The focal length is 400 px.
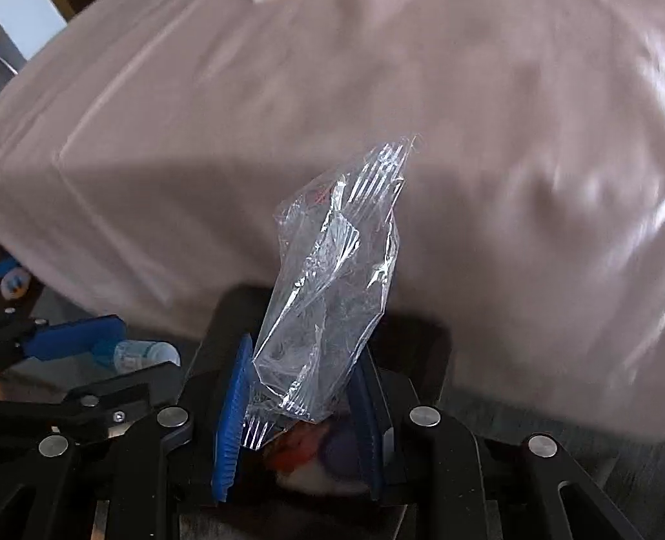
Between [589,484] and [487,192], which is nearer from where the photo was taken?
[589,484]

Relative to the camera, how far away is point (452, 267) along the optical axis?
0.639ft

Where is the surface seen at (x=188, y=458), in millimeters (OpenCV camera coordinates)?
(-27, 37, 68)

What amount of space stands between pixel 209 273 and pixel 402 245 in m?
0.180

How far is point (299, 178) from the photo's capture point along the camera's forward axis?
178 mm

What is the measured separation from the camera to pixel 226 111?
0.201m

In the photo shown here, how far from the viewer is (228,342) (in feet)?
1.012

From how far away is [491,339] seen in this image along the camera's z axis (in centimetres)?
24.4

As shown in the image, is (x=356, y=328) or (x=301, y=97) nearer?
(x=356, y=328)

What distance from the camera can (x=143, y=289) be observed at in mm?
359

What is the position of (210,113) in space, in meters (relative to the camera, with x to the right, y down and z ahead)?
(-0.068, -0.088, 0.204)

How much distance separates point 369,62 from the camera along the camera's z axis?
19.4 cm

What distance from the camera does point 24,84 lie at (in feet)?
1.341

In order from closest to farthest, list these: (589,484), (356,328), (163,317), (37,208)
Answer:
(589,484)
(356,328)
(37,208)
(163,317)

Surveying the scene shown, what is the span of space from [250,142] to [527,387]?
0.272 metres

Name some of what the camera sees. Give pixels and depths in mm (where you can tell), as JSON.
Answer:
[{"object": "pink-covered bench", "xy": [423, 112], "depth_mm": 164}, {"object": "crinkled clear plastic wrapper", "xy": [332, 273]}]

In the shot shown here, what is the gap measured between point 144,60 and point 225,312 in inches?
9.08

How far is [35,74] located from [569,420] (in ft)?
2.599
